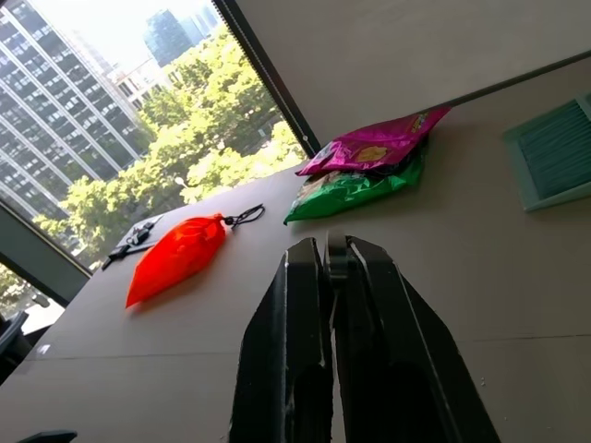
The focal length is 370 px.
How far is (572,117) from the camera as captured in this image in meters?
0.363

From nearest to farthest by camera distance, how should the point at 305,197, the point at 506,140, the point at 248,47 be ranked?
1. the point at 506,140
2. the point at 305,197
3. the point at 248,47

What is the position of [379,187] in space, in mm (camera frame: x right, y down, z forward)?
(106, -44, 452)

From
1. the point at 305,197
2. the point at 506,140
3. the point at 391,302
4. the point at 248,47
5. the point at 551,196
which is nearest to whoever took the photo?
the point at 391,302

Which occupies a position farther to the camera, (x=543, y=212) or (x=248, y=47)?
(x=248, y=47)

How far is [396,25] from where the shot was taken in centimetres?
63.6

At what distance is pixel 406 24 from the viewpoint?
2.063 ft

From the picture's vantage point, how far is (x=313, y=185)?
532 millimetres

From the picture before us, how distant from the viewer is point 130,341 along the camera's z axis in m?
0.551

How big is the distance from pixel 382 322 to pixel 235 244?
54.5cm

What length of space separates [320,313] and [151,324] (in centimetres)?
54.9

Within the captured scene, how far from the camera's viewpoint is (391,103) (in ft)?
2.410

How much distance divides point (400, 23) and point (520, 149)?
0.363 metres

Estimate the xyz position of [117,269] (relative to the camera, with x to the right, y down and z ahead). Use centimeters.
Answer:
(-39.1, 10.1, 80.8)

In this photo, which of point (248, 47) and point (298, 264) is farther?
point (248, 47)

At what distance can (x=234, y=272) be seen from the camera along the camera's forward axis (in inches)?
21.10

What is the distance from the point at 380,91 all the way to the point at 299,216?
362mm

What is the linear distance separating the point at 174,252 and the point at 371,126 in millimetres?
372

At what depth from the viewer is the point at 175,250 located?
585 mm

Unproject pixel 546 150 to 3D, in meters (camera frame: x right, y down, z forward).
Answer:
(0.253, -0.073, 0.362)

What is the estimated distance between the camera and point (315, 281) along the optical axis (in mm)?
75

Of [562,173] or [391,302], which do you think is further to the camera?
[562,173]

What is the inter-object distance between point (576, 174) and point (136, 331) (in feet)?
1.923
